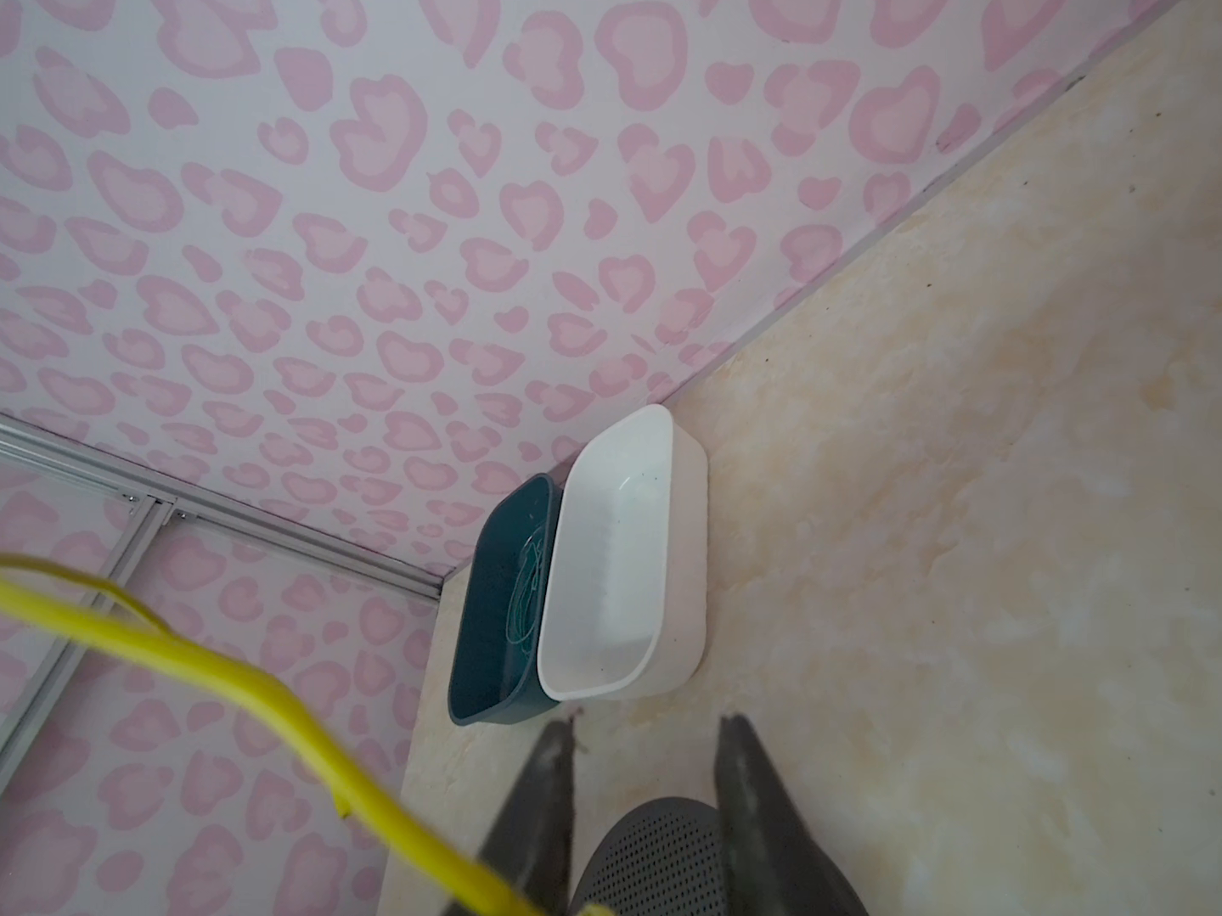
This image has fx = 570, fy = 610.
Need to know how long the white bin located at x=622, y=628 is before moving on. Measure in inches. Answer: Roughly 10.0 inches.
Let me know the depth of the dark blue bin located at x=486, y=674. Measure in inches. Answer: Roughly 25.2 inches.
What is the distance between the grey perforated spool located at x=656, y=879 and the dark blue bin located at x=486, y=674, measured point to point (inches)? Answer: Roughly 14.3 inches.
